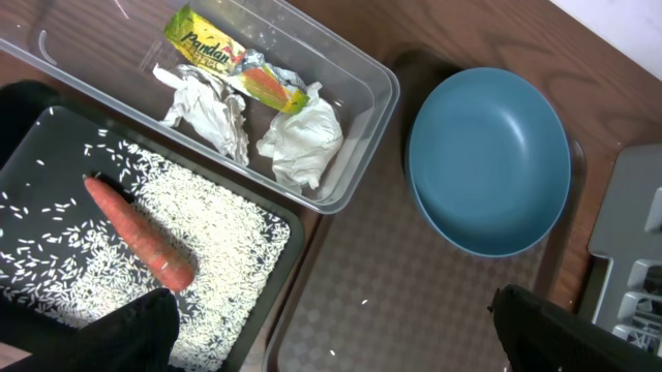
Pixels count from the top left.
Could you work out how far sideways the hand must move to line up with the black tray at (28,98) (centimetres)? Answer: Left: 25.0 cm.
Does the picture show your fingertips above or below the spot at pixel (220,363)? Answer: Above.
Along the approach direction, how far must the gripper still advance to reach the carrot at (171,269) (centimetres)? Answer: Approx. 16.0 cm.
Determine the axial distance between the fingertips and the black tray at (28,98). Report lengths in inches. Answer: Approx. 8.1 in.
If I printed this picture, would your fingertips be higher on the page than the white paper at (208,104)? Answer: No.
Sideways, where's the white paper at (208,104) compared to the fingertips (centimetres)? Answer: Left: 11.0 cm.
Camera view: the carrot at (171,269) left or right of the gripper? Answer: Left.
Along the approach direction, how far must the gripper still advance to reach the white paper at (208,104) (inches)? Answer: Approx. 8.9 in.
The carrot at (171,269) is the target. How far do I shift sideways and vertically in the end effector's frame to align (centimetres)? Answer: Left: 14.2 cm and down: 12.2 cm.
